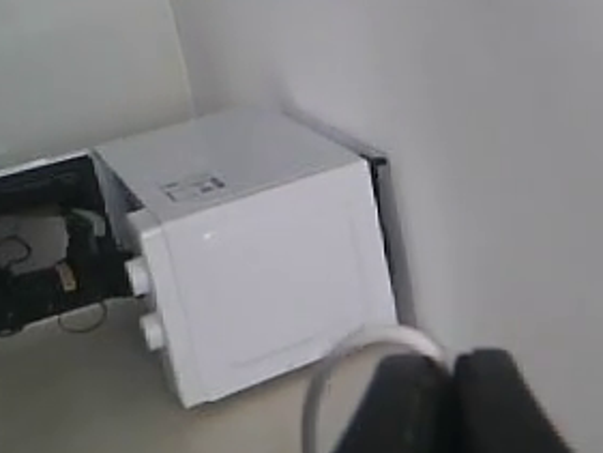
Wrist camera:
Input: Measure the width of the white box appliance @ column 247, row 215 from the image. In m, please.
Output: 0.309
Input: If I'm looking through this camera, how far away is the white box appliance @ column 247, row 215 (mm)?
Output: 1286
